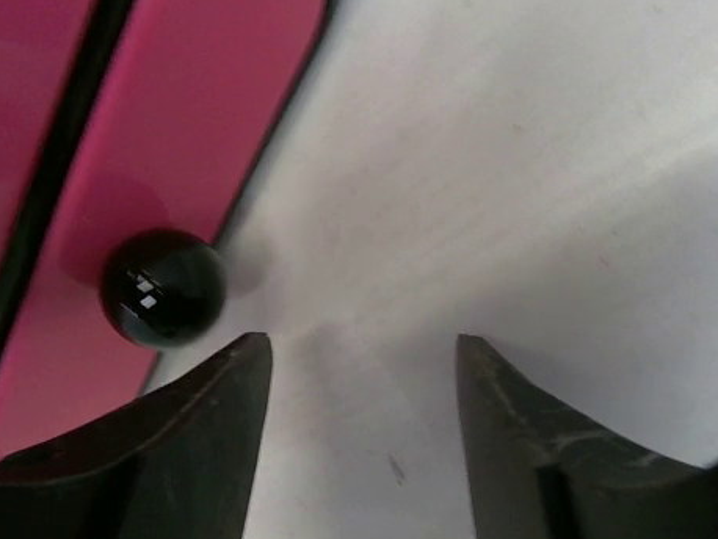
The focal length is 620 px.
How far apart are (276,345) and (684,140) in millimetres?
119

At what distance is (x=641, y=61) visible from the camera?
12.6 cm

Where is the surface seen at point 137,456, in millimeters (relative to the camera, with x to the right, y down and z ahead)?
(-28, 23, 77)

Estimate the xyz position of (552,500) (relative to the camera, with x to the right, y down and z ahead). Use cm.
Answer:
(2.2, 2.6, 6.7)

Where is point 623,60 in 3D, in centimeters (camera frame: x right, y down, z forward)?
(5.6, -4.4, 12.8)

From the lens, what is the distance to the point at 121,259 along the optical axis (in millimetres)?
142

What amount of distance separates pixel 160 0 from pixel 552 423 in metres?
0.103

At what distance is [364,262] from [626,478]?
0.107 meters

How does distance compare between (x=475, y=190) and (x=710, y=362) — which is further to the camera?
(x=475, y=190)

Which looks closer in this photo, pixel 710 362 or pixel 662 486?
pixel 662 486

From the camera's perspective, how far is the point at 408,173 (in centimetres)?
15.6

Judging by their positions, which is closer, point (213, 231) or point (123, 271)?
point (123, 271)

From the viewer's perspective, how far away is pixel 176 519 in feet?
0.291

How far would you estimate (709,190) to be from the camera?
12.1cm

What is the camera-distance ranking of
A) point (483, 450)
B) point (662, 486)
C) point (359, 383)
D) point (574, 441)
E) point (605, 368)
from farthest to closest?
1. point (359, 383)
2. point (605, 368)
3. point (483, 450)
4. point (574, 441)
5. point (662, 486)

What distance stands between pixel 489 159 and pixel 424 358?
5.2 centimetres

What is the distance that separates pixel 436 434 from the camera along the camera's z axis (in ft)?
0.516

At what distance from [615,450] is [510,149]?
83 mm

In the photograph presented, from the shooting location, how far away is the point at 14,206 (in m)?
0.121

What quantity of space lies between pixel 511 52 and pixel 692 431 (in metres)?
0.092

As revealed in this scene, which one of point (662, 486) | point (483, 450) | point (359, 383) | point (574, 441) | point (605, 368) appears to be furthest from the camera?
point (359, 383)

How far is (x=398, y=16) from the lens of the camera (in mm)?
154

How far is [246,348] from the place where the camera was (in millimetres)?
135
